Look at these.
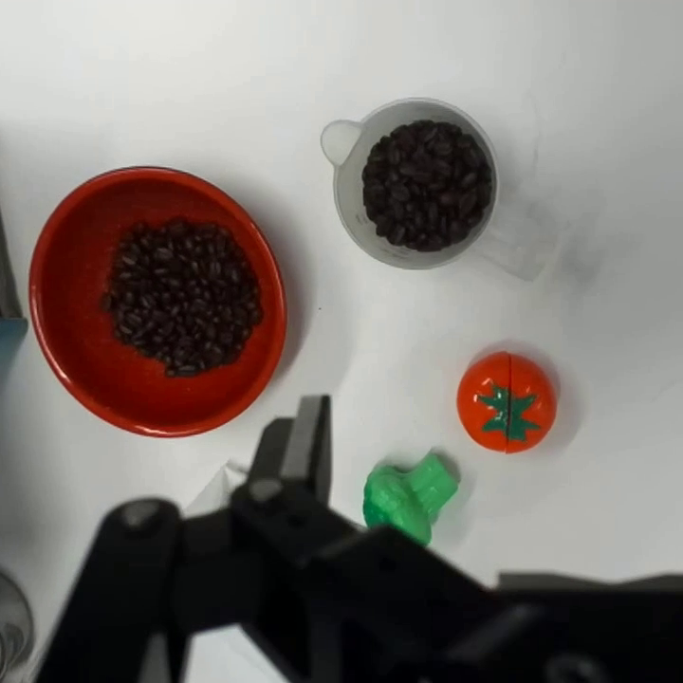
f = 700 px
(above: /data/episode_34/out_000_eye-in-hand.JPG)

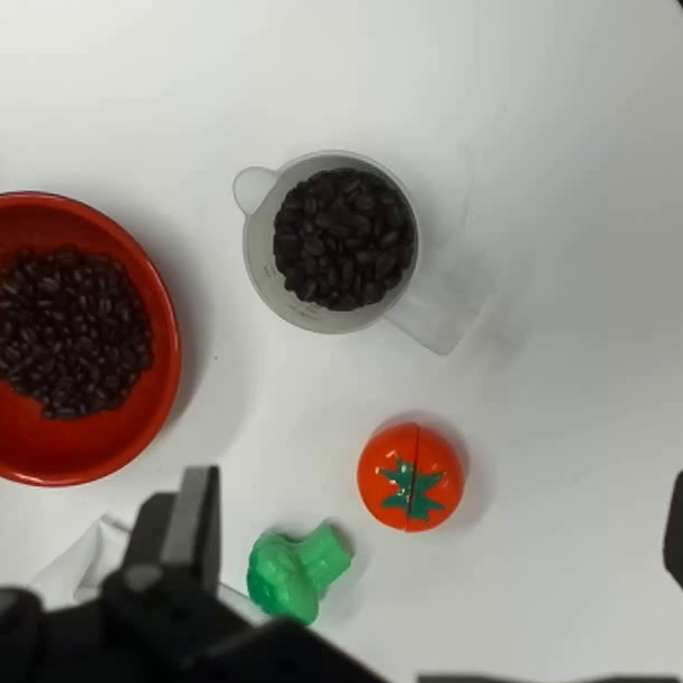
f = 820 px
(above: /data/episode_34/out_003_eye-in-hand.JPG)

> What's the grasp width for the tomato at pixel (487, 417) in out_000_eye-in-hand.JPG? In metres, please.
0.058
